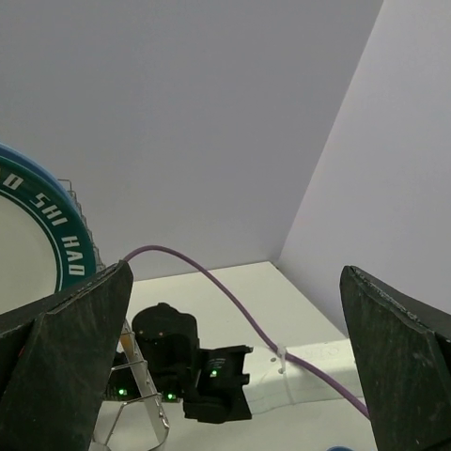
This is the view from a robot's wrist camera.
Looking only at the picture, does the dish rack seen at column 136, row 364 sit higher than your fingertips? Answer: No.
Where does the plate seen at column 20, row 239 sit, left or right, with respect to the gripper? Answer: Left.
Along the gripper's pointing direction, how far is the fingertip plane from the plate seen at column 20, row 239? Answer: Around 8.3 centimetres.
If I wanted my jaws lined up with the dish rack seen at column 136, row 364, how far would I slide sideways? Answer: Left: 8.6 centimetres.
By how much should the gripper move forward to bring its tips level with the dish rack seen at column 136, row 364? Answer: Around 2.1 centimetres.
